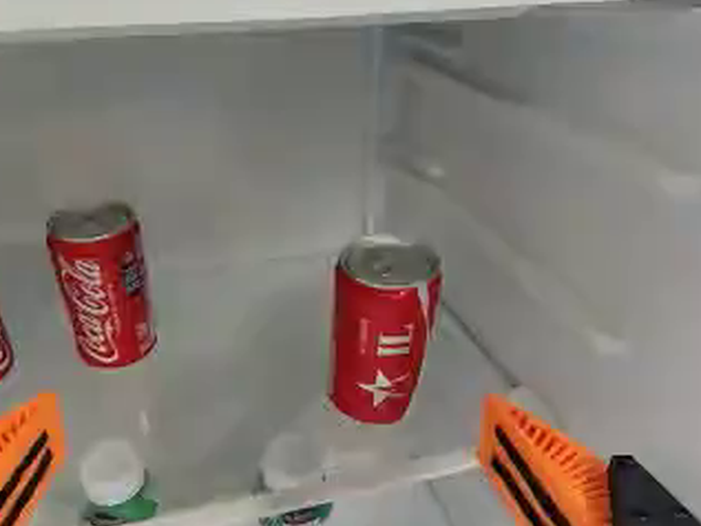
Query: Estimate the camera's range to the lone can at pixel 388,330. Report lengths in centimetres. A rough figure will do.
Result: I'd estimate 28 cm.
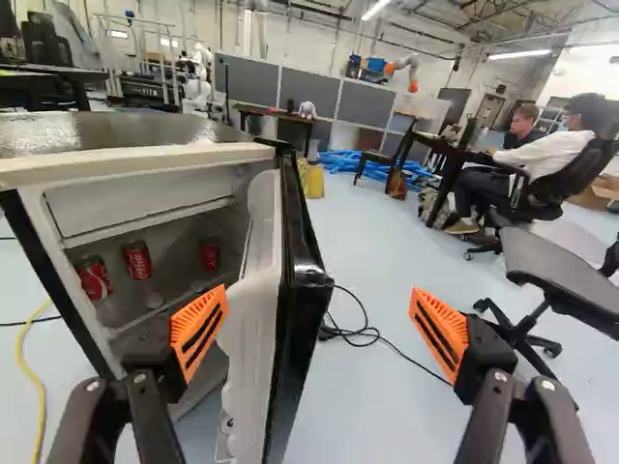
Query: Estimate the camera's range to the spot at 290,105. Report lengths in centimetres. A rough figure will do.
Result: I'd estimate 317 cm.
